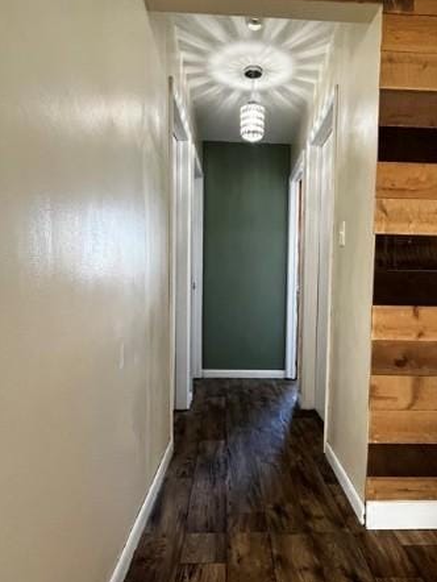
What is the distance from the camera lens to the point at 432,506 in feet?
6.31

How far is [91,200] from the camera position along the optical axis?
1.30 meters

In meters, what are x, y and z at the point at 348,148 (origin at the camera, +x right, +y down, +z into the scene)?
(0.67, -0.72, 2.43)

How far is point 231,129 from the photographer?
4.56 metres

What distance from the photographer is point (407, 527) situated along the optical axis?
192 cm

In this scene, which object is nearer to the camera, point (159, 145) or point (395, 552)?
point (395, 552)

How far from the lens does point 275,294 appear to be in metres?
4.90

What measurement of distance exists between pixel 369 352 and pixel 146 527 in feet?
3.89

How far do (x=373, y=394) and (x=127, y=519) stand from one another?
3.56ft

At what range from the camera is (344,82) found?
2529 millimetres

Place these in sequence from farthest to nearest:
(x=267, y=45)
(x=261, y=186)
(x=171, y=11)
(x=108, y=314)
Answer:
(x=261, y=186), (x=267, y=45), (x=171, y=11), (x=108, y=314)

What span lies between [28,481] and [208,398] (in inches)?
126

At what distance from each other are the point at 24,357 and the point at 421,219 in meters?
1.63

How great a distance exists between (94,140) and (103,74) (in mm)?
226

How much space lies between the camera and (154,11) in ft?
6.86

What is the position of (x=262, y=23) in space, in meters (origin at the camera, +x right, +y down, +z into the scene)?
(0.26, -1.48, 2.71)

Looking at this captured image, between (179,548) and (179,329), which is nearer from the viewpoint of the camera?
(179,548)

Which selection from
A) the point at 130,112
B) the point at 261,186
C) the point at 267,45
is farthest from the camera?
the point at 261,186

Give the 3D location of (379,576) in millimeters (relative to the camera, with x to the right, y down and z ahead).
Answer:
(581, 1025, 1615)

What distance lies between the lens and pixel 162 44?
94.0 inches

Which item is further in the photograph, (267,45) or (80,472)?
(267,45)

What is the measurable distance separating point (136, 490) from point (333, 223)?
1766 mm

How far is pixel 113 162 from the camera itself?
151 centimetres
